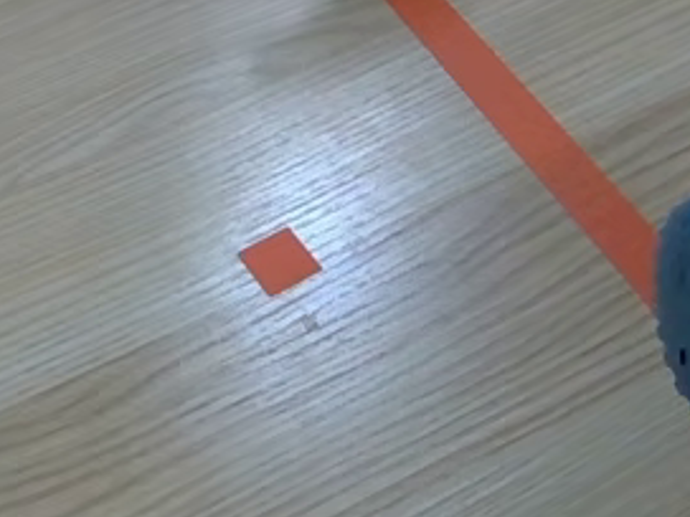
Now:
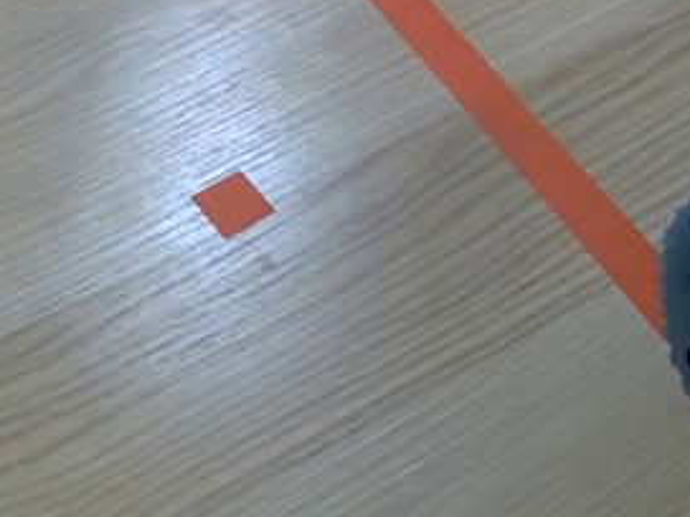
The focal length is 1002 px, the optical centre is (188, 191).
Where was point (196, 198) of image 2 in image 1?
[242, 255]
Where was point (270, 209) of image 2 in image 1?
[317, 267]
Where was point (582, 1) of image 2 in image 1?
[656, 51]
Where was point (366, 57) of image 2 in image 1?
[423, 110]
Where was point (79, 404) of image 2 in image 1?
[113, 463]
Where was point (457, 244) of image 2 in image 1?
[514, 307]
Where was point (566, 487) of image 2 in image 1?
out of view
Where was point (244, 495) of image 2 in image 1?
out of view
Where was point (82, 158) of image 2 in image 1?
[129, 212]
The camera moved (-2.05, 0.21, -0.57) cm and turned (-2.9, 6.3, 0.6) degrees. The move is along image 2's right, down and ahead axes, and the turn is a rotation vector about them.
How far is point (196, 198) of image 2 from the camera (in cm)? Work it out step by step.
In image 1: (242, 255)
Lens distortion: small
Corrected for the turn = (242, 255) rotated by (2.9, -6.3, -0.6) degrees = (132, 204)
Shift in x = 132 - 196 = -64 px
Pixels from centre = 132 - 188 = -56 px
Depth = (focal length * move right - pixels from centre * move ahead) / shift = (1002 * (-2.05) - (-56) * (-0.57)) / (-64) = (-2054.1 - 31.92) / (-64) = -2086.02 / (-64) = 32.6 cm
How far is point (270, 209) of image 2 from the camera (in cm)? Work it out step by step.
In image 1: (317, 267)
Lens distortion: small
Corrected for the turn = (317, 267) rotated by (2.9, -6.3, -0.6) degrees = (206, 215)
Shift in x = 206 - 270 = -64 px
Pixels from centre = 206 - 188 = 18 px
Depth = (focal length * move right - pixels from centre * move ahead) / shift = (1002 * (-2.05) - 18 * (-0.57)) / (-64) = (-2054.1 - (-10.26)) / (-64) = -2043.84 / (-64) = 31.9 cm
